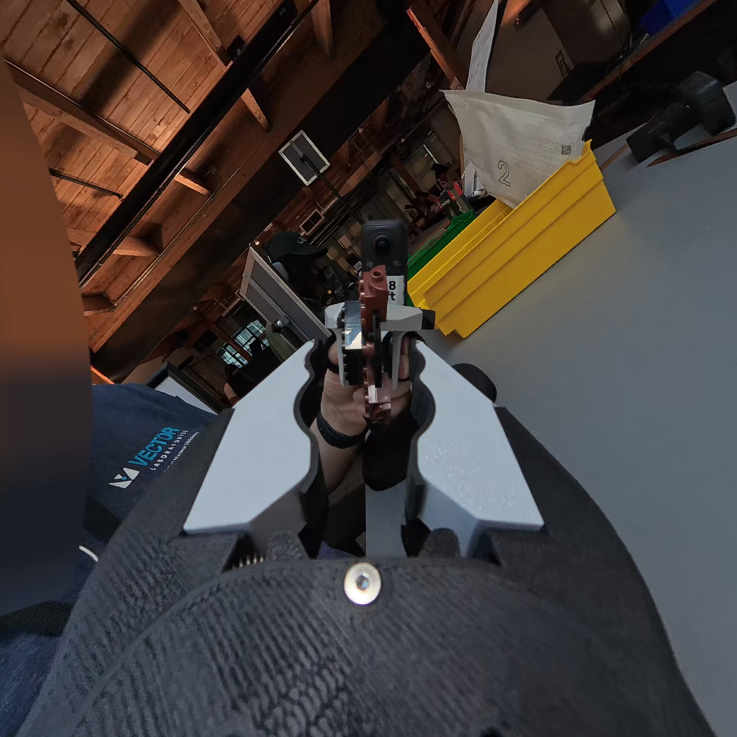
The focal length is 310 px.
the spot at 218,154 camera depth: 14.6 ft
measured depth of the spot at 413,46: 13.8 ft
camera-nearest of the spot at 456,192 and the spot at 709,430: the spot at 709,430
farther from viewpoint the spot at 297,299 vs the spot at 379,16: the spot at 379,16
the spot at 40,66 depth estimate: 7.2 ft
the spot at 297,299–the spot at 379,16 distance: 18.3 ft
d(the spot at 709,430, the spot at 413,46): 19.8 ft
